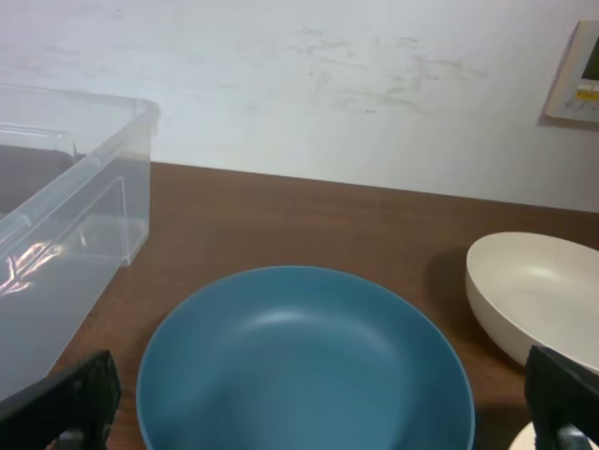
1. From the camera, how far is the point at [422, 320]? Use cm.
29.6 cm
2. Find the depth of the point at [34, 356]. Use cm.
25.9 cm
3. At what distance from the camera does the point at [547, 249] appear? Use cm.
42.6 cm
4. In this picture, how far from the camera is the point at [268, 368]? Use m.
0.306 m
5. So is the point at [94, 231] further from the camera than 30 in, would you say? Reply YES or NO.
NO
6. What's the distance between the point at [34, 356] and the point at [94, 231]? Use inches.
3.7 in
